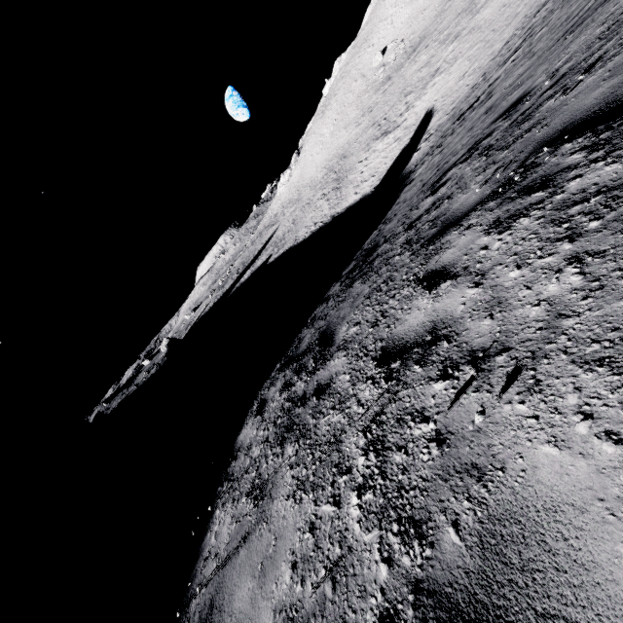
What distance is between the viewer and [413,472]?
2000mm

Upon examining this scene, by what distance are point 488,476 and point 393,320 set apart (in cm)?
221

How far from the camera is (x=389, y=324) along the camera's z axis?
369 centimetres

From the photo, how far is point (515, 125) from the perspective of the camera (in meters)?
5.01

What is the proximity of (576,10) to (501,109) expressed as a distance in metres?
3.93

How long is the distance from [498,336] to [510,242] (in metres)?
1.07

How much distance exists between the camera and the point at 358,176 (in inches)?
1490

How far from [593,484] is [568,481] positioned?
0.28ft

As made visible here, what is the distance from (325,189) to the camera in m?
48.5

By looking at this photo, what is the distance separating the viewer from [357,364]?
372 cm

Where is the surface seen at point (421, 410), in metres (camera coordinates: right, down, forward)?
(0.82, 0.73, 2.30)

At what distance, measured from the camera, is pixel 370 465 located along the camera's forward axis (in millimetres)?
2381

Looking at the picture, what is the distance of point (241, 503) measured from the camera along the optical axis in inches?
136

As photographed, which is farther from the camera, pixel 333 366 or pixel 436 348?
pixel 333 366

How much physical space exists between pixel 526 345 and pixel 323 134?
77789 mm

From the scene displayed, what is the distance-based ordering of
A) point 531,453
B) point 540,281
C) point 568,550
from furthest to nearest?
point 540,281 → point 531,453 → point 568,550

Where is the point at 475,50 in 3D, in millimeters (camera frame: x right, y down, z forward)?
(12983, -20688, 24656)

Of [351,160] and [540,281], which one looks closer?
[540,281]

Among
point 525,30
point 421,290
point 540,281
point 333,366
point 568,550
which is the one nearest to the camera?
point 568,550

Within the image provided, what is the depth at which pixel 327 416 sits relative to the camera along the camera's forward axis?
351 cm

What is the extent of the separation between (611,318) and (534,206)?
1610 mm

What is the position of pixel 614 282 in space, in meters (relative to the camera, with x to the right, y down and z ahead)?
(1.65, -0.16, 1.70)

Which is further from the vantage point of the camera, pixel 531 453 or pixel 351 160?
pixel 351 160
